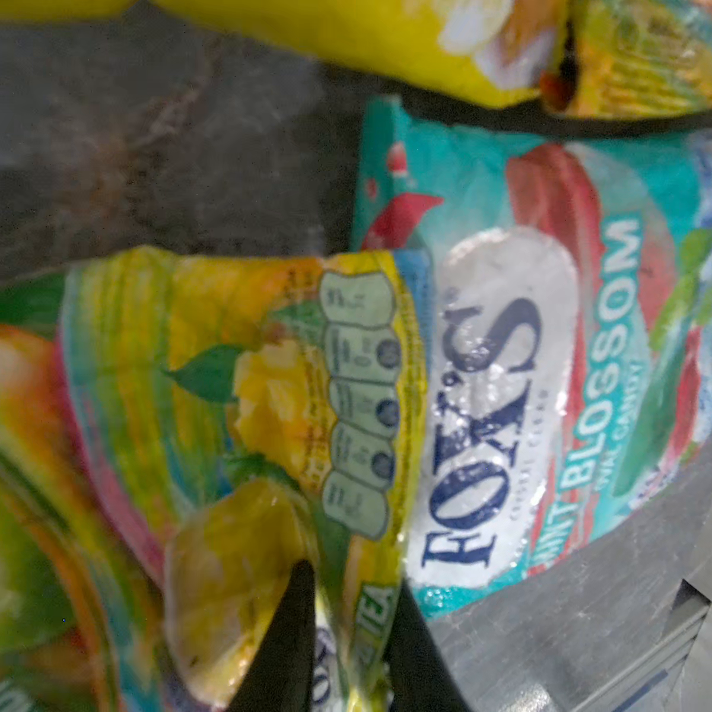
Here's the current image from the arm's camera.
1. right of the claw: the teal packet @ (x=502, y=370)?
yes
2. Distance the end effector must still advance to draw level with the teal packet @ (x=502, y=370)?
7 mm
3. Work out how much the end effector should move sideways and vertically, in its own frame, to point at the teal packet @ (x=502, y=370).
right 31 mm; up 50 mm
